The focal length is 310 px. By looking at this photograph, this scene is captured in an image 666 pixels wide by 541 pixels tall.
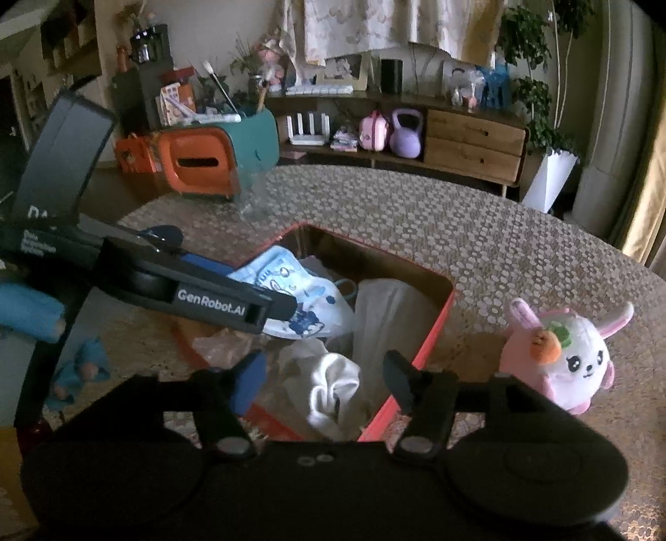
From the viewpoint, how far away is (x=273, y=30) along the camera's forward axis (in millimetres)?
1437

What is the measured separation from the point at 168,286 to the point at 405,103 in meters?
1.605

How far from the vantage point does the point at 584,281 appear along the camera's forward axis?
1.111ft

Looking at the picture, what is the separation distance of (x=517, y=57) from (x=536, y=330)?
1.633 m

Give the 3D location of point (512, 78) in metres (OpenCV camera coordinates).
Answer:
(1.003, -1.110, 1.178)

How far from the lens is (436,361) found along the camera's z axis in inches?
10.71

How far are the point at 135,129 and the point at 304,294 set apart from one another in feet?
9.009

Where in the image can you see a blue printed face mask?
(296, 291)

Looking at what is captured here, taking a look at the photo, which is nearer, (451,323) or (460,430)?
(460,430)

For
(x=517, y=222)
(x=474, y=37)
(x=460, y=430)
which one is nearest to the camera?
(x=460, y=430)

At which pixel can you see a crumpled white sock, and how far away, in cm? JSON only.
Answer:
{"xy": [334, 382], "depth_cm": 19.5}

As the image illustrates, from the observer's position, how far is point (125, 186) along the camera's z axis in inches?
78.22

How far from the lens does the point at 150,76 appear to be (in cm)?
175.3

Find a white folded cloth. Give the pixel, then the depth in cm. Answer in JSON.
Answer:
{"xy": [387, 307], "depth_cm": 26.0}

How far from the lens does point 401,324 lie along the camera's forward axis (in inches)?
9.85

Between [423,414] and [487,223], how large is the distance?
462 mm

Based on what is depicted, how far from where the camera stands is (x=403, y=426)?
227 millimetres

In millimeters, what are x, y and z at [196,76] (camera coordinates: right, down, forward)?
(-1025, -1623, 1867)

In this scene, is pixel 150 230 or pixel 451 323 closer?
pixel 451 323

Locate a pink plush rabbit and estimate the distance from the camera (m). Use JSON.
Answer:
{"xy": [570, 357], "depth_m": 0.170}

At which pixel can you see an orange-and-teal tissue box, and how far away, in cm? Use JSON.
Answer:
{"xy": [208, 162], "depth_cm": 47.1}

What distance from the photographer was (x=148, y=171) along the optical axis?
2127 millimetres

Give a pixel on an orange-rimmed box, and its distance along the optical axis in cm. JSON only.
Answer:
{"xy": [437, 332], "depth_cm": 23.8}
